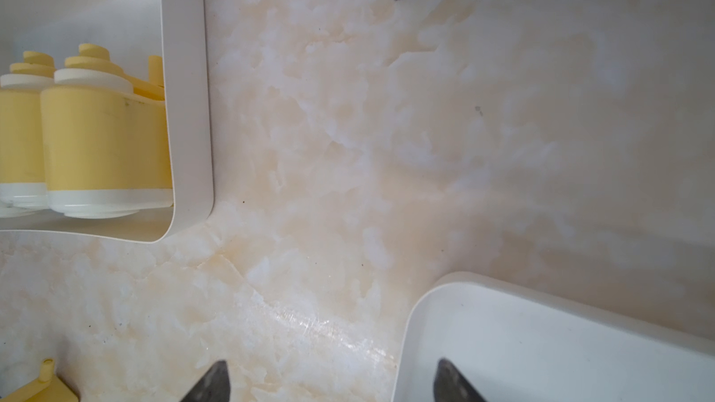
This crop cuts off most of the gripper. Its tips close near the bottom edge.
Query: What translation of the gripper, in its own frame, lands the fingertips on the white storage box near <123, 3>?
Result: 0.174 metres to the left, 0.123 metres up and 0.227 metres forward.
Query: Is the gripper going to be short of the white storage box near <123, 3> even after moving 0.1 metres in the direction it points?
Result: Yep.
